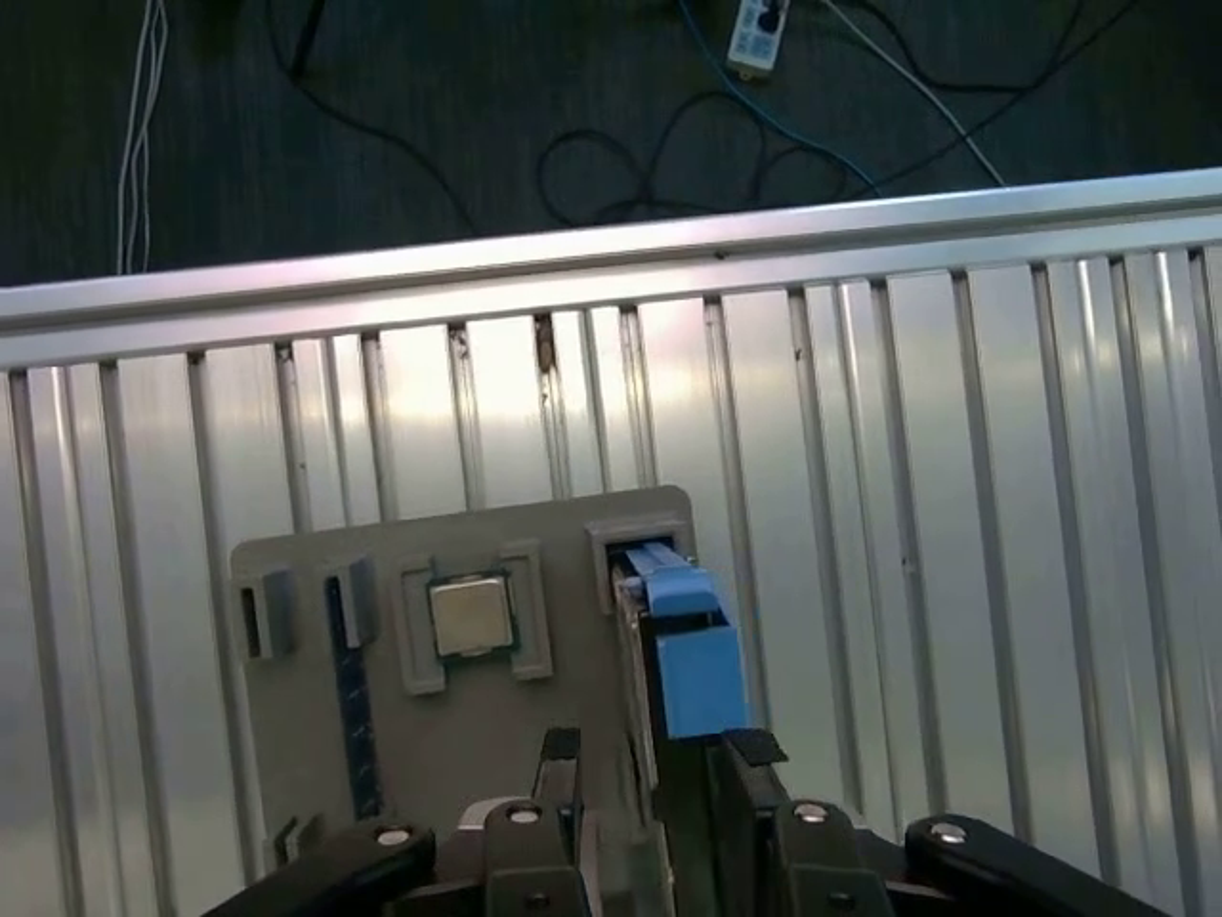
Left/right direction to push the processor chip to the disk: right.
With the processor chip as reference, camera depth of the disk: closer.
